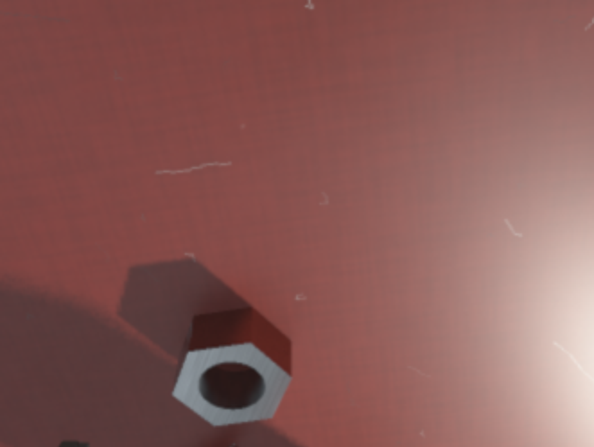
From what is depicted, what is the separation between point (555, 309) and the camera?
23.5 cm

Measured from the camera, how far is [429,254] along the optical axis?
223 mm

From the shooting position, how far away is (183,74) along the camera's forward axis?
7.55 inches

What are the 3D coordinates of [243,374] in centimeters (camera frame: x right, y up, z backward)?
(-1.7, -4.9, -24.6)

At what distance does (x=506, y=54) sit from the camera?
190 mm

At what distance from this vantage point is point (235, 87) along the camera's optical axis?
0.194 m

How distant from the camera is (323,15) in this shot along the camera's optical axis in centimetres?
18.4

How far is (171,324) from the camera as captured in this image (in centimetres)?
23.6

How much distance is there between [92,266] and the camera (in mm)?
223
